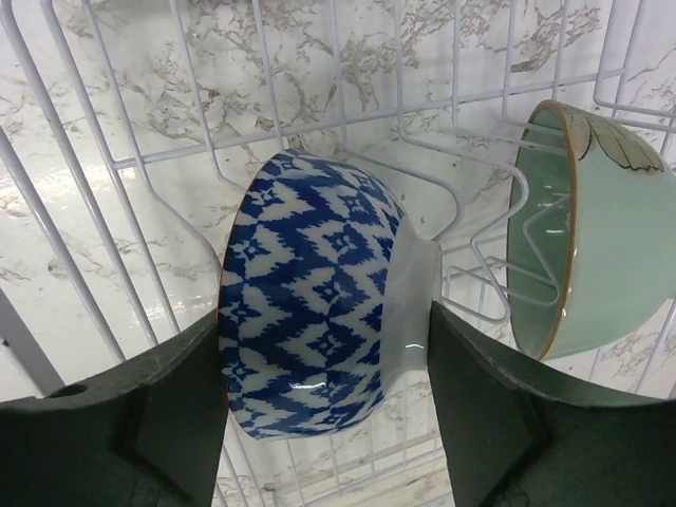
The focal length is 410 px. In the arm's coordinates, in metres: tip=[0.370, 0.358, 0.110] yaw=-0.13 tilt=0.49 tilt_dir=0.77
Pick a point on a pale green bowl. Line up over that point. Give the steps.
Pale green bowl: at (611, 258)
Where the gripper would land: (330, 312)
Gap right in the image: about 0.097 m
Gap up in the image: about 0.018 m
Image right, in the arm's axes = (cos(yaw), sin(yaw)) = (cos(-0.13), sin(-0.13)) = (0.992, -0.130)
Image up, in the arm's axes = (-sin(yaw), cos(yaw)) = (0.130, 0.992)
Move = gap right * image right + gap up * image up = 0.097 * (0.992, -0.130) + 0.018 * (0.130, 0.992) = (0.099, 0.005) m
New position = tip + move = (0.370, 0.358) + (0.099, 0.005) = (0.469, 0.363) m
Distance to move = sqrt(0.099^2 + 0.005^2) = 0.099 m
Lined up before moving (within 0.02 m)? 0.099 >= 0.02, so no
